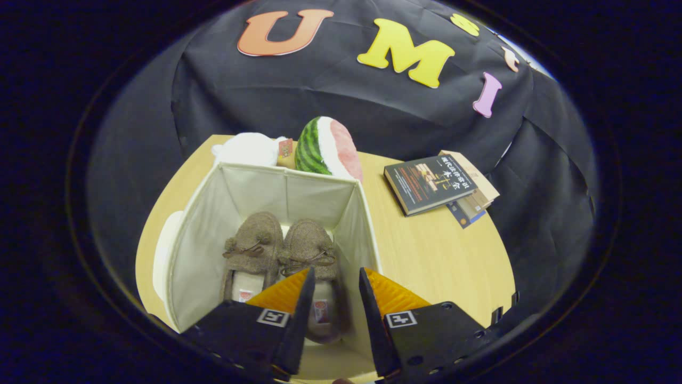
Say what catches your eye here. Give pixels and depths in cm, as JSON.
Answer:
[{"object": "watermelon-slice plush", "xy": [326, 146], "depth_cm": 31.9}, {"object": "open cream fabric storage box", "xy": [202, 224], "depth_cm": 15.2}, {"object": "wooden table", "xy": [427, 250], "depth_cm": 36.5}, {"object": "white plush", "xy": [250, 149], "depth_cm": 29.3}]

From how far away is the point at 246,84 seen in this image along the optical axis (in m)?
0.404

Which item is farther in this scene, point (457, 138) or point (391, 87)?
point (457, 138)

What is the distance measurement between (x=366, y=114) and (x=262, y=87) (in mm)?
418

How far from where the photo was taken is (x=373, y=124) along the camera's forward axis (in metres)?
0.627

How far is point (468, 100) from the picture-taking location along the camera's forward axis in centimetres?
52.0

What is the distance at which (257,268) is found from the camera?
194 millimetres

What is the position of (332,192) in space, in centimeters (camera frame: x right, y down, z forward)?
(-1.8, -0.3, 23.3)

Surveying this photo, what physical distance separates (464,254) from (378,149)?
0.583 meters

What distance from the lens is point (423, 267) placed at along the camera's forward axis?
0.324 m

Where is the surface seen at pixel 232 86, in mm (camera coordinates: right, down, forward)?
(-417, -457, 385)

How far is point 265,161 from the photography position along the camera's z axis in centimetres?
30.8

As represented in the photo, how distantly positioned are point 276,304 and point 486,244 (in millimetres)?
674

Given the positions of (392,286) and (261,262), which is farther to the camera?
(261,262)

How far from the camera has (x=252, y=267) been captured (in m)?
0.193

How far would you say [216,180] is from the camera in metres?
0.184

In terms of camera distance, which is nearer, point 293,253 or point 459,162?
point 293,253

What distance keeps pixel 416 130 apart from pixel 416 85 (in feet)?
0.800
